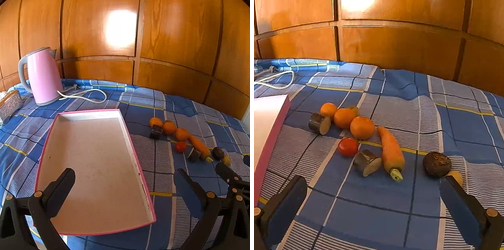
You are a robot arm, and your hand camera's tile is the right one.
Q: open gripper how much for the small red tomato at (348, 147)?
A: around 3.1 centimetres
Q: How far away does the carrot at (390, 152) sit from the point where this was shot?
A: around 22.7 centimetres
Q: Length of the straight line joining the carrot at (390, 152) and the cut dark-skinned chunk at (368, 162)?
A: around 3.7 centimetres
